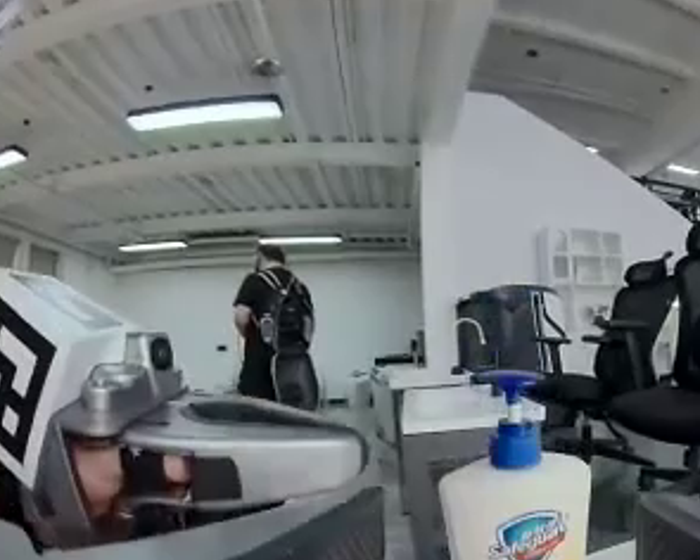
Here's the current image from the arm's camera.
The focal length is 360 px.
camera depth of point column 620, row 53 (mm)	4539
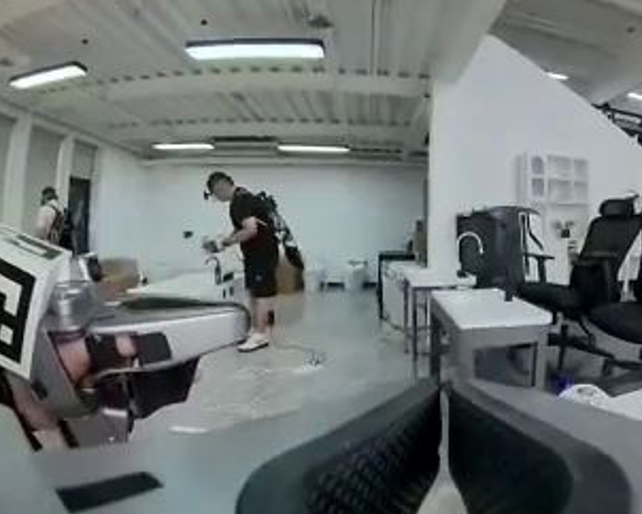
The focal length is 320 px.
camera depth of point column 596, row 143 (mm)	3146
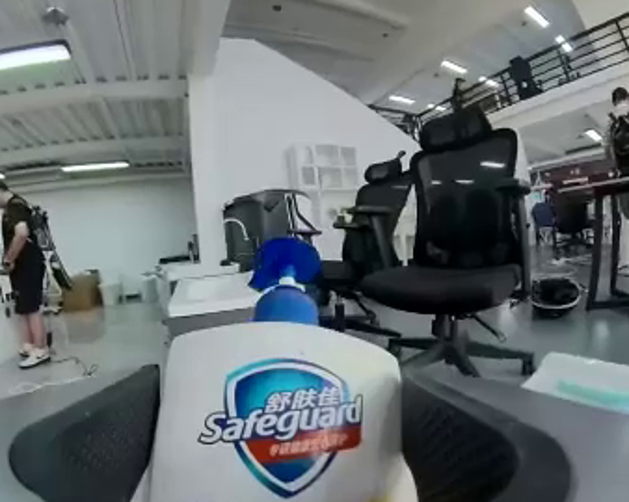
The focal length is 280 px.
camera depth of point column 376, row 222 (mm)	1269
